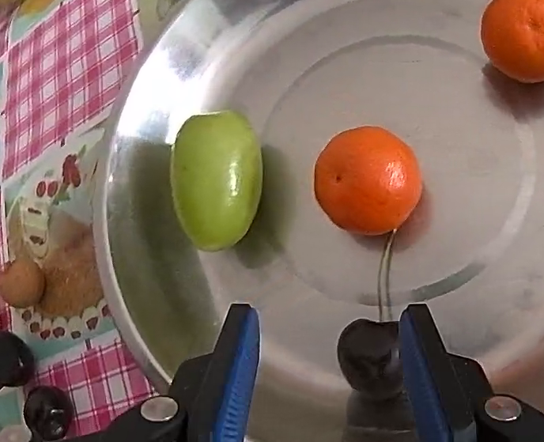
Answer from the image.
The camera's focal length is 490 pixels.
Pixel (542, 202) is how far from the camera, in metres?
0.153 m
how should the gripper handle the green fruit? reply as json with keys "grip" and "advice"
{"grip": "gentle", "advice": "close the fingers across its narrower sides and lift slowly so it doesn't get bruised"}
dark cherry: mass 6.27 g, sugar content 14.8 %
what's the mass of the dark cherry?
6.27 g
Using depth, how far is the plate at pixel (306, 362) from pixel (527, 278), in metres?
0.085 m
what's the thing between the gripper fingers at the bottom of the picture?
a dark cherry with a stem
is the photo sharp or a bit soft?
a bit soft
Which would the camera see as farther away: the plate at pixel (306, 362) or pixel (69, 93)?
pixel (69, 93)
